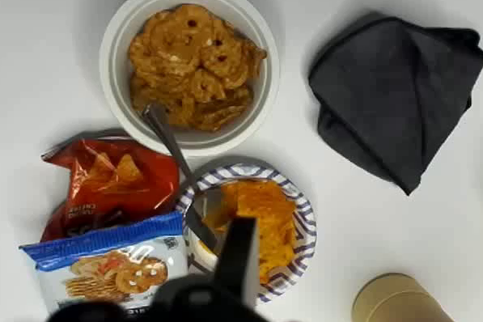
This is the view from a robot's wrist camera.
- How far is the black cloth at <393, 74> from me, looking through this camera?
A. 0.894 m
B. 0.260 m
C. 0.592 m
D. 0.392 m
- C
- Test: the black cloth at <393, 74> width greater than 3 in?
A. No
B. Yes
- B
